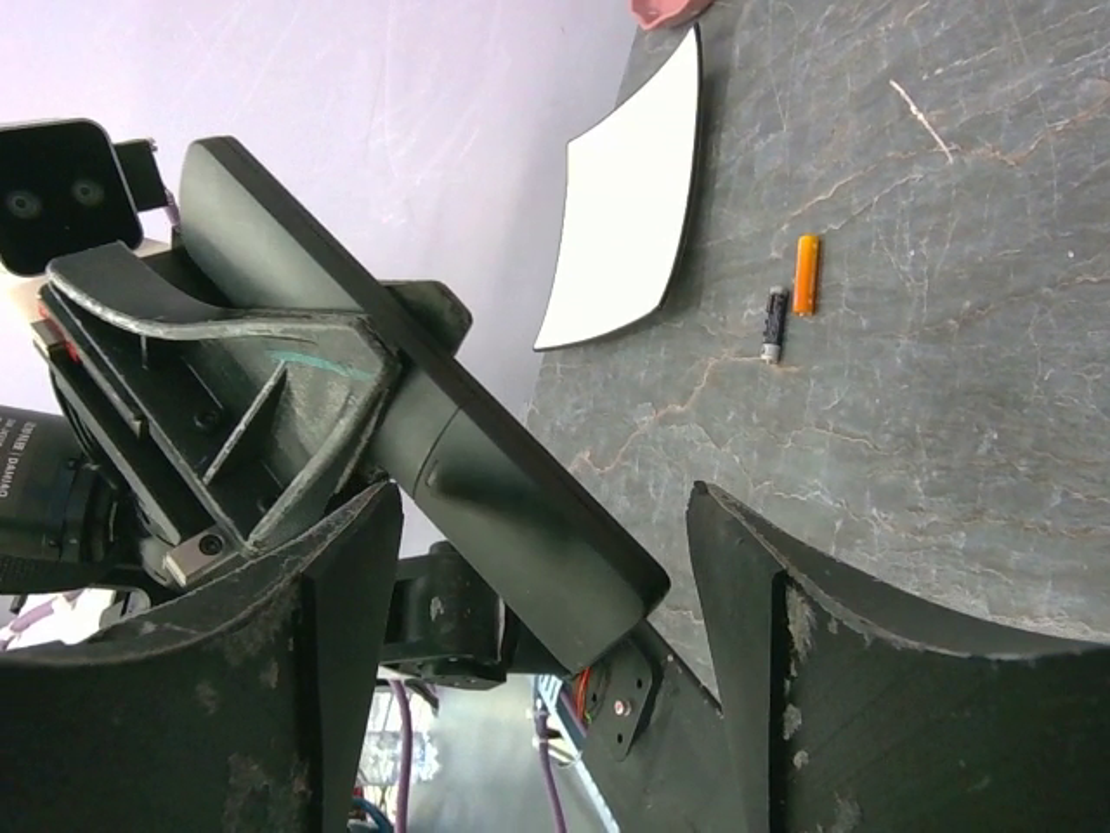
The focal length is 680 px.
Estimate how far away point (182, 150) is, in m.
0.59
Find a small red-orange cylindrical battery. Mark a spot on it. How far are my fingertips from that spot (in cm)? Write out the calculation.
Where the fingertips would meet: at (541, 500), depth ≈ 14.9 cm
Small red-orange cylindrical battery: at (807, 243), depth ≈ 35.8 cm
Ahead = object depth − fingertip depth = 35.8 − 14.9 = 20.9 cm
Right of the fingertips ≈ 13.8 cm
Down from the fingertips ≈ -11.0 cm
Distance = √(ahead² + right² + down²) = √(20.9² + 13.8² + (-11.0)²) = 27.4 cm
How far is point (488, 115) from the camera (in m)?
0.67
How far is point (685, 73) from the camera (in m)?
0.49
